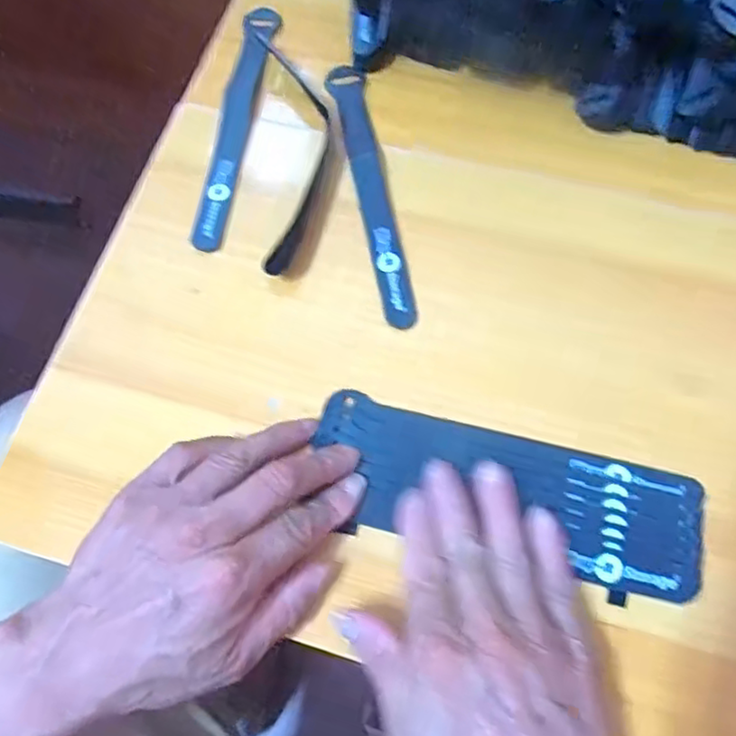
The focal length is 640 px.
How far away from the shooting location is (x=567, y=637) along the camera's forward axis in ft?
0.934

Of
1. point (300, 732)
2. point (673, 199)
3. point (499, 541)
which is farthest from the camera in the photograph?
point (300, 732)

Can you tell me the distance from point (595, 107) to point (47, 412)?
0.375m

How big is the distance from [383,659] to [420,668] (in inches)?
0.74

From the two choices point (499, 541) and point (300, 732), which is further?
point (300, 732)

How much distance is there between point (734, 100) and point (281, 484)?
1.121ft

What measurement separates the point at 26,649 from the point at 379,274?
0.259 meters

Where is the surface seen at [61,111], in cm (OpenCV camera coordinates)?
(-41.3, -34.6, 88.1)

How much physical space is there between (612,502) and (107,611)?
0.808 feet

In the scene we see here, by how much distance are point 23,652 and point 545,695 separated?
0.218 metres

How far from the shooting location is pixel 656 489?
12.99 inches

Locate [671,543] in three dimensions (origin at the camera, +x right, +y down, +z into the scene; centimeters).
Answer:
(15.1, 8.7, 31.8)

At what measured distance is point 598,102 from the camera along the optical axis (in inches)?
15.85

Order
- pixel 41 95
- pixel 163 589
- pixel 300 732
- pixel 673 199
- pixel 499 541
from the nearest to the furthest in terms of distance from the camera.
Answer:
pixel 163 589, pixel 499 541, pixel 673 199, pixel 300 732, pixel 41 95

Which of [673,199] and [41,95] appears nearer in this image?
[673,199]

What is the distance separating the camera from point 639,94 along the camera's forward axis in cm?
39.4

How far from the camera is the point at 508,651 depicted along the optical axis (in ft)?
0.901

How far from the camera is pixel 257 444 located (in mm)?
325

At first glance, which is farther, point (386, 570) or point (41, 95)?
point (41, 95)

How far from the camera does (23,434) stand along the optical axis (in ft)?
1.175

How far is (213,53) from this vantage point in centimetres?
45.8

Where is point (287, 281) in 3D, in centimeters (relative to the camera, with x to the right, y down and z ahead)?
(-4.9, -5.3, 39.5)

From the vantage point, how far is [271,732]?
73.6 centimetres
